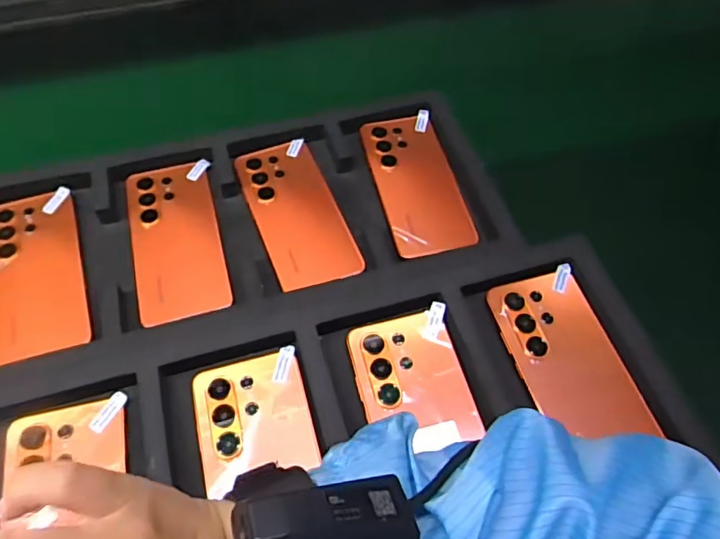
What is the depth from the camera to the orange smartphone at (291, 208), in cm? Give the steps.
Edges: (272, 147), (326, 282)
Real size parallel to the image plane ≈ 13.9 cm
Size in pixels = sqrt((326 - 272)^2 + (282 - 147)^2) = 145 px
Focal length ≈ 540 px
Distance from the camera = focal length * real size / size in pixels = 540 * 13.9 / 145 = 51.8 cm
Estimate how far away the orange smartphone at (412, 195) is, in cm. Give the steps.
Edges: (396, 118), (441, 253)
Real size parallel to the image plane ≈ 14.1 cm
Size in pixels = sqrt((441 - 396)^2 + (253 - 118)^2) = 142 px
Distance from the camera = focal length * real size / size in pixels = 540 * 14.1 / 142 = 53.6 cm
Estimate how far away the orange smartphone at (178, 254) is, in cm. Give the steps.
Edges: (157, 169), (188, 317)
Real size parallel to the image plane ≈ 13.9 cm
Size in pixels = sqrt((188 - 157)^2 + (317 - 169)^2) = 151 px
Distance from the camera = focal length * real size / size in pixels = 540 * 13.9 / 151 = 49.7 cm
